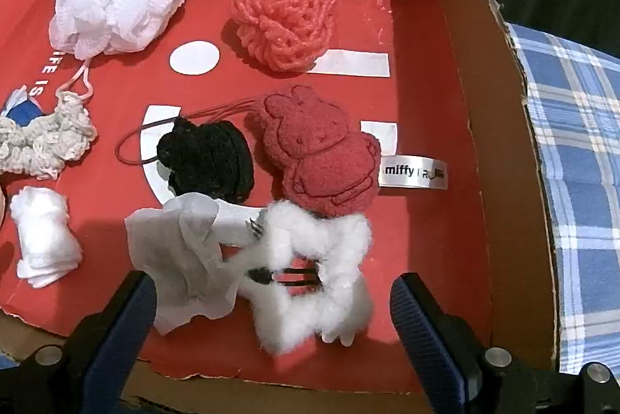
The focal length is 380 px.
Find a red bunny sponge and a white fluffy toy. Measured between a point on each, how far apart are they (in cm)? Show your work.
Red bunny sponge: pixel (330, 163), depth ≈ 15.2 cm
White fluffy toy: pixel (334, 312), depth ≈ 13.4 cm
Gap across the image ≈ 5.5 cm
Depth gap = 15.2 - 13.4 = 1.8 cm
Total distance = √(gap across the image² + depth gap²) = √(5.5² + 1.8²) = 5.8 cm
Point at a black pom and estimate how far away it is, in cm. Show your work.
Pixel: (210, 160)
Edge pixels: (157, 156), (252, 164)
Apparent span = √((252 - 157)² + (164 - 156)²) = 95 px
Actual span ≈ 4.2 cm
Depth = focal length × actual span / apparent span = 380 × 4.2 / 95 = 16.8 cm
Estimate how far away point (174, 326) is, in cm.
14.0
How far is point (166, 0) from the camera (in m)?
0.21
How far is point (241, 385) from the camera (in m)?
0.13
